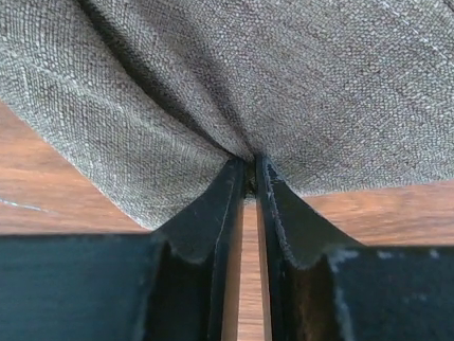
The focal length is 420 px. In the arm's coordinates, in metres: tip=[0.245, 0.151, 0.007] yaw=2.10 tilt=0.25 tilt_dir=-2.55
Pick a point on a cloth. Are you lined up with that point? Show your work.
Cloth: at (361, 19)
Spot straight below the gripper: (249, 159)
Offset right in the picture ≈ 0.030 m
Offset up in the picture ≈ 0.059 m
Picture right, in the arm's axes = (cos(yaw), sin(yaw)) = (cos(2.10), sin(2.10)) = (-0.505, 0.863)
Picture up, in the arm's axes = (-sin(yaw), cos(yaw)) = (-0.863, -0.505)
Move = offset right × picture right + offset up × picture up = 0.030 × (-0.505, 0.863) + 0.059 × (-0.863, -0.505) = (-0.066, -0.004) m
Goal = tip + move = (0.245, 0.151) + (-0.066, -0.004) = (0.179, 0.147) m
Length of the move = √((-0.066)² + (-0.004)²) = 0.066 m
Lined up (within 0.02 m)? 0.066 ≥ 0.02, so no
